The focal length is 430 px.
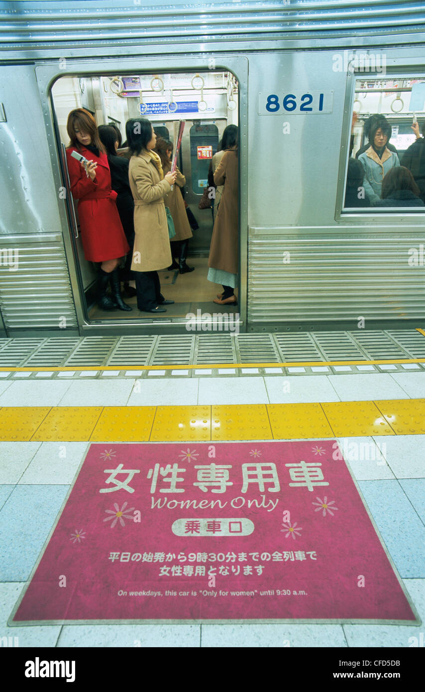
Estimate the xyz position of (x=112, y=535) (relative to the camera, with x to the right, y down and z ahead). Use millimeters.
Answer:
(-533, 1010, 2307)

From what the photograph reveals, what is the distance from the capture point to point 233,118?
7035 mm

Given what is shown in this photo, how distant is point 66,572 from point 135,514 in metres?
0.45

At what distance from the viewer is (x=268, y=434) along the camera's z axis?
304cm

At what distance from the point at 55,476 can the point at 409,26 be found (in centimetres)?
450

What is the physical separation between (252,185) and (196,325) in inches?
60.9

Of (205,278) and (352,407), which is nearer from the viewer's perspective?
(352,407)

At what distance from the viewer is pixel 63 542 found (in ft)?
7.48

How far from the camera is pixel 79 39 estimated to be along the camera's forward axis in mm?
3695

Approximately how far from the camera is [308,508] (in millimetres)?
2438

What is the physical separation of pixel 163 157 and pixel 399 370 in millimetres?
4189

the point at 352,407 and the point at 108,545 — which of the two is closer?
the point at 108,545

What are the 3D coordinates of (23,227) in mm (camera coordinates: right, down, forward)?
(-1883, -1178, 4324)

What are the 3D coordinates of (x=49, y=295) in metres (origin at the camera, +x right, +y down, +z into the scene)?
(-1.72, -0.53, 4.59)

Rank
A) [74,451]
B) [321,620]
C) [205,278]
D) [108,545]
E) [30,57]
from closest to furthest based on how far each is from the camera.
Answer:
[321,620] < [108,545] < [74,451] < [30,57] < [205,278]

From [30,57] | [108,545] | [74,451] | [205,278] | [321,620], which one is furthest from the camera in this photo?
[205,278]

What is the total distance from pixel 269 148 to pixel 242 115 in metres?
0.37

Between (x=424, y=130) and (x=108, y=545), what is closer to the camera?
(x=108, y=545)

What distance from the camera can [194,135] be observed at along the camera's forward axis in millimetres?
7148

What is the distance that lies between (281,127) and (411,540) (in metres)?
3.46

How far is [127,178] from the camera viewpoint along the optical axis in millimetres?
5246

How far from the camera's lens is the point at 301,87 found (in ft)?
12.5

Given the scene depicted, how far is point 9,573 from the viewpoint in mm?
2131
